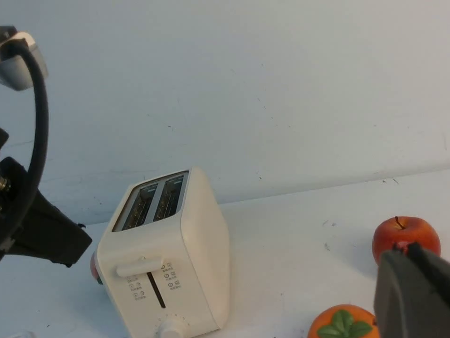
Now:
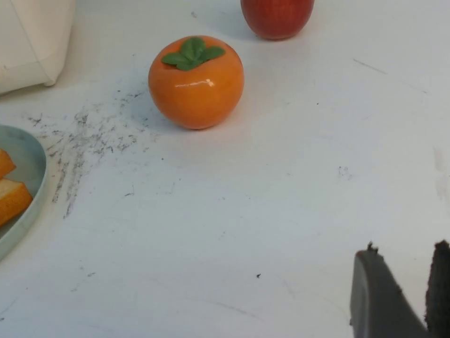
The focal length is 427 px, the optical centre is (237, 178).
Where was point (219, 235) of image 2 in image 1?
out of view
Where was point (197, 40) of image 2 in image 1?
[344, 313]
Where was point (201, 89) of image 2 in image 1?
out of view
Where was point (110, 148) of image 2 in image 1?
out of view
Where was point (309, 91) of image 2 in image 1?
out of view
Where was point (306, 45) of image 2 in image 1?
hidden
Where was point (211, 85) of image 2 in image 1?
out of view
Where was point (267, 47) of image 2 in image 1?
hidden
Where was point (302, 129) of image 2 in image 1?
out of view
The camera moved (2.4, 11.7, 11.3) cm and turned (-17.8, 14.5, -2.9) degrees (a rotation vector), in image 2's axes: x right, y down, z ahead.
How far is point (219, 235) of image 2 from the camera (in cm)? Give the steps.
Same point in image 1: out of view, so can't triangulate
Depth by eye ~ 29.1 cm
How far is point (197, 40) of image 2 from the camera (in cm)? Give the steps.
Same point in image 1: (344, 313)
Lens distortion: small
Without the rotation = (344, 313) rotated by (17.8, -14.5, 2.9) degrees = (228, 176)
Disparity in y = 176 - 40 = 136 px
Pixels from centre = 176 - 178 = -2 px
Depth = (focal length * move down - pixels from centre * move ahead) / disparity = (427 * 11.7 - (-2) * 11.3) / 136 = (4995.9 - (-22.6)) / 136 = 5018.5 / 136 = 36.9 cm
